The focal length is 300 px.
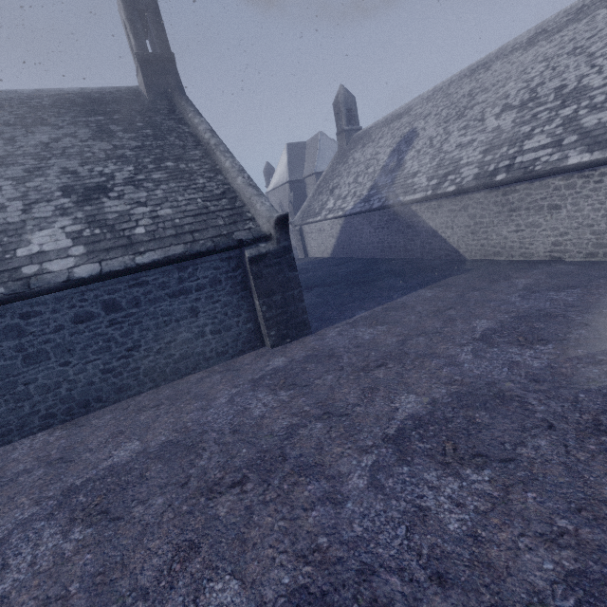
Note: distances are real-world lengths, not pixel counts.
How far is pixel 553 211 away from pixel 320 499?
11.3 m

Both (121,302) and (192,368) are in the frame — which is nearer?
(121,302)

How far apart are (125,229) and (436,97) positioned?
19308mm

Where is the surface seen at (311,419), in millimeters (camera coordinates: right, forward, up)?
(128, 4816, -1844)

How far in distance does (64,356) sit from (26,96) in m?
9.68

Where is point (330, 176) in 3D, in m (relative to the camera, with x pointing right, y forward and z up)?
(2.27, 25.45, 10.62)

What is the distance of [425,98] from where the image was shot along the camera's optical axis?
19062mm

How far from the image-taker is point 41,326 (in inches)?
241

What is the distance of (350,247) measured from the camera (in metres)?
20.4

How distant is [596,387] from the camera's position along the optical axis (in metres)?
4.16

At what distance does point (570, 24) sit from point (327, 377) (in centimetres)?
1759

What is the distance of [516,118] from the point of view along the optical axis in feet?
38.4

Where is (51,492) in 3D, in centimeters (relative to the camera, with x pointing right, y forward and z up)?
(-372, 449, -280)

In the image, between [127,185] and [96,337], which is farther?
[127,185]

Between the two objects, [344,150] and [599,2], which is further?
[344,150]

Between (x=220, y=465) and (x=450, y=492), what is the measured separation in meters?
2.95

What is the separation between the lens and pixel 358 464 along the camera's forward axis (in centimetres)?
378

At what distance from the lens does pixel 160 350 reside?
7148 millimetres

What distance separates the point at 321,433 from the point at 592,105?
42.0 ft

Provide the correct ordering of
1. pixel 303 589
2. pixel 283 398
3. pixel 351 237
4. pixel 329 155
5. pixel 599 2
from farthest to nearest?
1. pixel 329 155
2. pixel 351 237
3. pixel 599 2
4. pixel 283 398
5. pixel 303 589

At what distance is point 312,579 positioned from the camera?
105 inches

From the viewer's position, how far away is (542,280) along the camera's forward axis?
28.1 feet

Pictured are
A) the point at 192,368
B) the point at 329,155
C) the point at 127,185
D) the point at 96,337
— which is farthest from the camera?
the point at 329,155
